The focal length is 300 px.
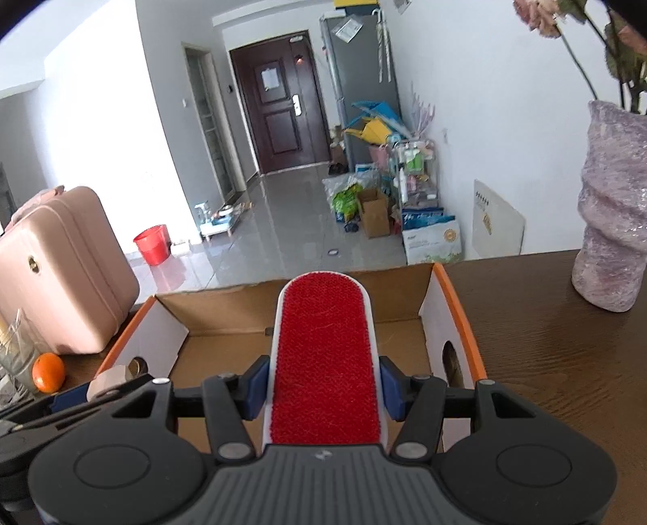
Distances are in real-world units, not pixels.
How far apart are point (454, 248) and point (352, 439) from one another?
4.905 ft

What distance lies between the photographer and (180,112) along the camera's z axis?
7.369 feet

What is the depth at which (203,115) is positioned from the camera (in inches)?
110.15

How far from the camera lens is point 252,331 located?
0.345 m

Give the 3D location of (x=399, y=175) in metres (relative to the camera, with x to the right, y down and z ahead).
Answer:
(0.454, -0.708, 1.691)

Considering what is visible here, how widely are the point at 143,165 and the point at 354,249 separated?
78.11 inches

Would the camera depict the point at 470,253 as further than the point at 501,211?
Yes

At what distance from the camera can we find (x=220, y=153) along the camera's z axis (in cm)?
326.9

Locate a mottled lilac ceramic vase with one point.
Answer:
(615,206)

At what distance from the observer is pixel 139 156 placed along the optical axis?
208.2cm

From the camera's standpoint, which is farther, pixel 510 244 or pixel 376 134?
pixel 376 134

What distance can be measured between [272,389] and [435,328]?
7.51 inches

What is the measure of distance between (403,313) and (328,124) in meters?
4.316

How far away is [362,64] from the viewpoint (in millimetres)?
2053

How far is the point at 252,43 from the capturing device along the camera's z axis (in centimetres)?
308.1

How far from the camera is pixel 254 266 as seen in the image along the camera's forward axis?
2.125 m

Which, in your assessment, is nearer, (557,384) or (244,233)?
(557,384)

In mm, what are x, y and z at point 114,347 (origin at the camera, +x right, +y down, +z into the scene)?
(-218, 58, 253)
